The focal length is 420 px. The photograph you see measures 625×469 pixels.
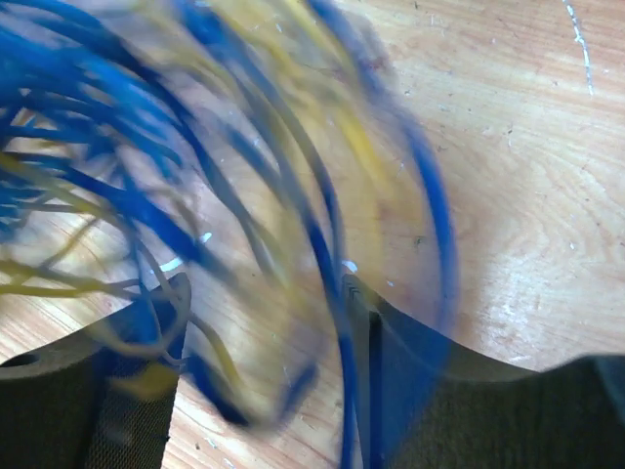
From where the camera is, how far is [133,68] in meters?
0.179

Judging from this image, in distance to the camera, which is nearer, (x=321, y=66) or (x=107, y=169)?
(x=321, y=66)

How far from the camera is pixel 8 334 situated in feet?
0.662

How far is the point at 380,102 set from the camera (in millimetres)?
152

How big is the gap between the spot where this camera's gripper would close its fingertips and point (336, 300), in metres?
0.027

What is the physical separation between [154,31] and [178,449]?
181 mm

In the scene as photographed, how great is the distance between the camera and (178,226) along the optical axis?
17.4 centimetres

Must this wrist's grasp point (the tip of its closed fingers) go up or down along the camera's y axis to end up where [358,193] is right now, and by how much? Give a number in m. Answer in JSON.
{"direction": "up", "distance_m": 0.033}

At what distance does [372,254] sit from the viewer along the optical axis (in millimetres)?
152

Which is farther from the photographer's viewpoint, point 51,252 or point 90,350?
point 51,252

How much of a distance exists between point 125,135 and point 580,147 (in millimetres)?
173

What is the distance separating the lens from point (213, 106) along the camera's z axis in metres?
0.170

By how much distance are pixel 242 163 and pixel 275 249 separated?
0.121ft

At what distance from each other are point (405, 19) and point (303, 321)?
116 mm

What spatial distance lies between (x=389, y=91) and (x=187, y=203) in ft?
0.297

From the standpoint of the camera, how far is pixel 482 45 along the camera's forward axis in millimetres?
143

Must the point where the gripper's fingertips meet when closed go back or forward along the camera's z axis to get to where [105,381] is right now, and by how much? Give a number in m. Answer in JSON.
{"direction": "back", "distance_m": 0.074}

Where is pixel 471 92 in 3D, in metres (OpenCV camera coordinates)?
(0.053, -0.048, 0.144)

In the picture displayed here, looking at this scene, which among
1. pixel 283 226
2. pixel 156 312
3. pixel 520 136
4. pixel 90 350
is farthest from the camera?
pixel 283 226

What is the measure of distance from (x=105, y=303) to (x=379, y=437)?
0.144m

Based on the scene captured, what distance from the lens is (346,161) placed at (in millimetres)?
155

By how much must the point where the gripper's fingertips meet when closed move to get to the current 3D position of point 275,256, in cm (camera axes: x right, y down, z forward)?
(0.2, -1.0, 1.3)

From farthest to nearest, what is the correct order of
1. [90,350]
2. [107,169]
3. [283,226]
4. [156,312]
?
1. [107,169]
2. [283,226]
3. [156,312]
4. [90,350]

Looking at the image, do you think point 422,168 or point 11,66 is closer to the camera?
point 422,168

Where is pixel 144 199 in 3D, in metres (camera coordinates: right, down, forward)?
(-0.074, -0.015, 0.179)

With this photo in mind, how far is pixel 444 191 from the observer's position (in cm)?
14.6

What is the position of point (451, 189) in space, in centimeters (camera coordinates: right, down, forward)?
(4.7, -1.5, 14.5)
